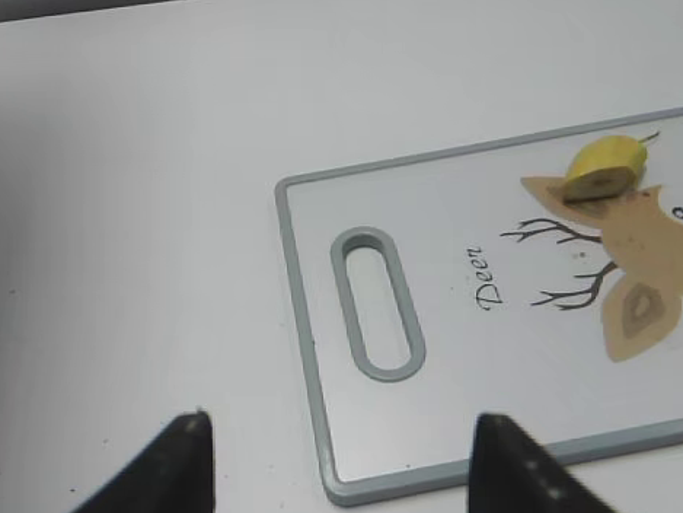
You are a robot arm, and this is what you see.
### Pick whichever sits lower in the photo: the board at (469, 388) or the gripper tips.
The gripper tips are lower in the photo.

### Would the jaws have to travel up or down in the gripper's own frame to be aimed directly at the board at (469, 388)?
It's down.

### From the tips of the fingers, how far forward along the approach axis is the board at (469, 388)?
The board at (469, 388) is 23.0 centimeters ahead.

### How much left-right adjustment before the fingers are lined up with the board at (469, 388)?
Something like 7.0 centimeters to the right.

